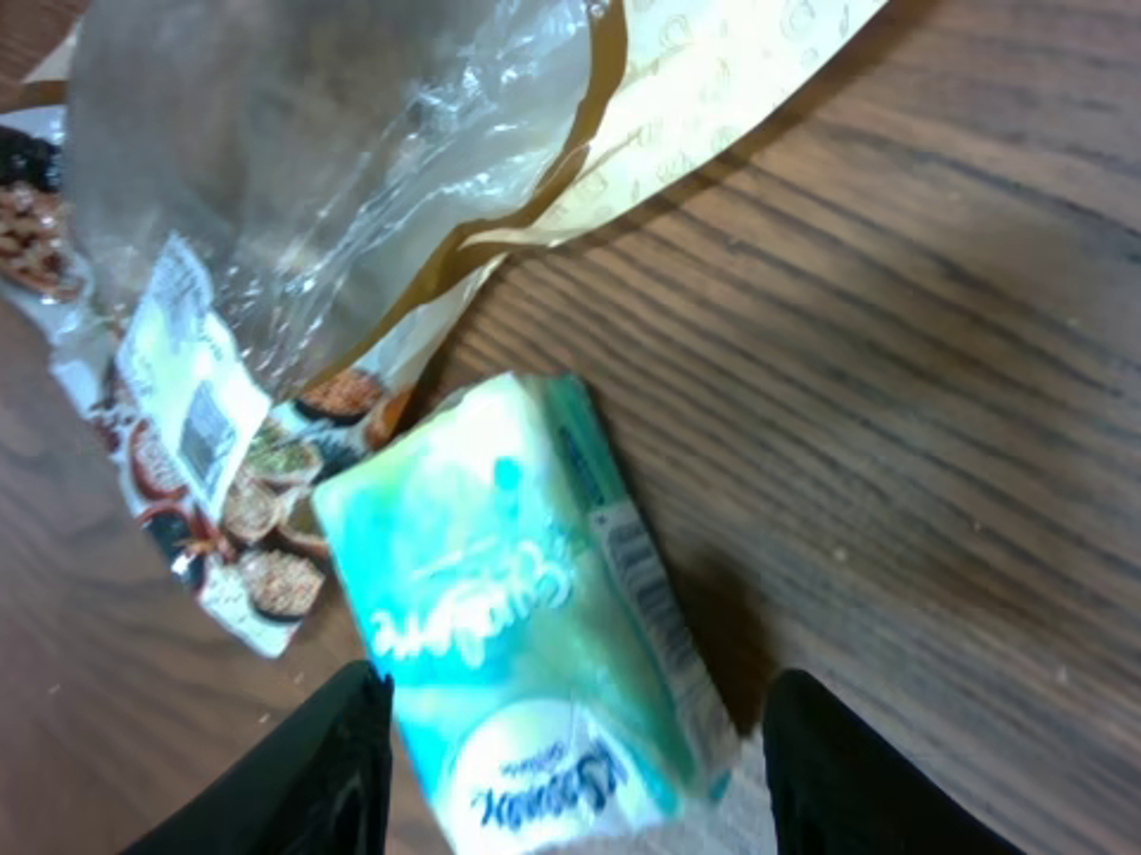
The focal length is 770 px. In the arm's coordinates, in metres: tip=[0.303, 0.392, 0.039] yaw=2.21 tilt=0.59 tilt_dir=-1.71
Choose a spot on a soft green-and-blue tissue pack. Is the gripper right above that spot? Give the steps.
Soft green-and-blue tissue pack: pixel (564, 720)
Going straight down, the gripper lands at: (707, 621)
Error right in the image ≈ -0.017 m
Error up in the image ≈ -0.014 m
Image right, in the arm's axes = (cos(yaw), sin(yaw)) = (cos(2.21), sin(2.21)) = (-0.597, 0.803)
Image up, in the arm's axes = (-sin(yaw), cos(yaw)) = (-0.803, -0.597)
Move = error right · image right + error up · image up = -0.017 · (-0.597, 0.803) + (-0.014) · (-0.803, -0.597) = (0.021, -0.005) m
New position = tip + move = (0.303, 0.392) + (0.021, -0.005) = (0.324, 0.387) m
Distance to move = √(0.021² + (-0.005)²) = 0.022 m
Lined up (within 0.02 m)? 0.022 ≥ 0.02, so no
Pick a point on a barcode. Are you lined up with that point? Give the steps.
Barcode: pixel (210, 435)
Going straight down, the gripper lands at: (707, 621)
Error right in the image ≈ -0.095 m
Error up in the image ≈ 0.030 m
Image right, in the arm's axes = (cos(yaw), sin(yaw)) = (cos(2.21), sin(2.21)) = (-0.597, 0.803)
Image up, in the arm's axes = (-sin(yaw), cos(yaw)) = (-0.803, -0.597)
Move = error right · image right + error up · image up = -0.095 · (-0.597, 0.803) + 0.030 · (-0.803, -0.597) = (0.033, -0.094) m
New position = tip + move = (0.303, 0.392) + (0.033, -0.094) = (0.336, 0.298) m
Distance to move = √(0.033² + (-0.094)²) = 0.100 m
Lined up (within 0.02 m)? 0.100 ≥ 0.02, so no
